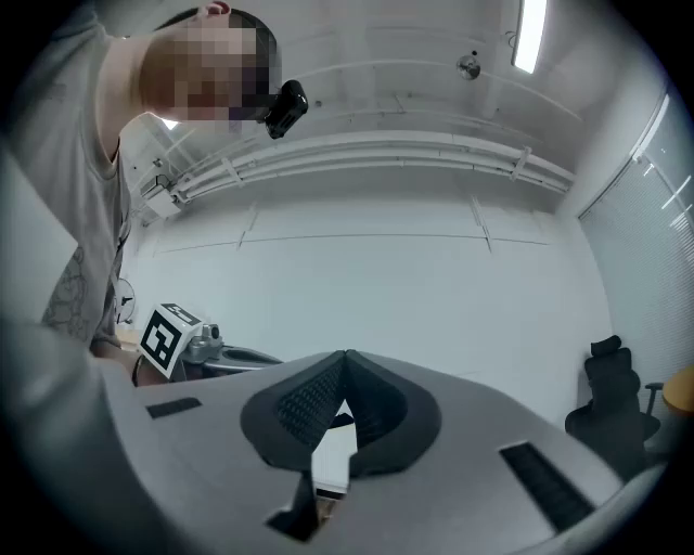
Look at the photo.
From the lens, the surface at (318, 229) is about 139.5 cm away.
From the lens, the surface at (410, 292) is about 108.5 cm away.
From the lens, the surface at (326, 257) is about 127.9 cm away.
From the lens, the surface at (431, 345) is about 93.3 cm away.
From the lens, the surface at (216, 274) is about 140.1 cm away.
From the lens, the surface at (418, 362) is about 90.6 cm away.
